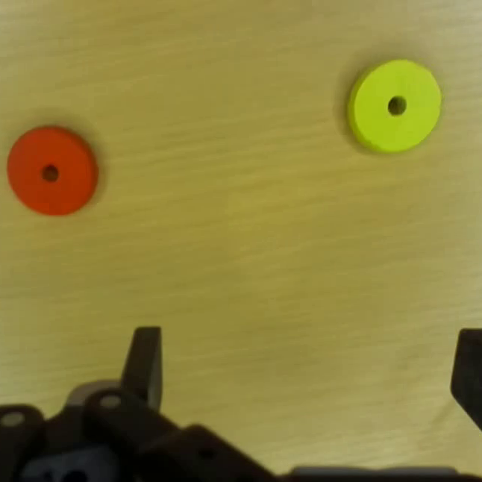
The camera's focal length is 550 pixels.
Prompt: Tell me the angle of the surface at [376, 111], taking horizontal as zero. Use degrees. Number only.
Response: 3

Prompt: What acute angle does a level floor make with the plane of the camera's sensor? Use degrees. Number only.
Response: 15

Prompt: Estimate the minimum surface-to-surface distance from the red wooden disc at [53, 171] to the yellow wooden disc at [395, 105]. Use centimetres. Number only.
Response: 11

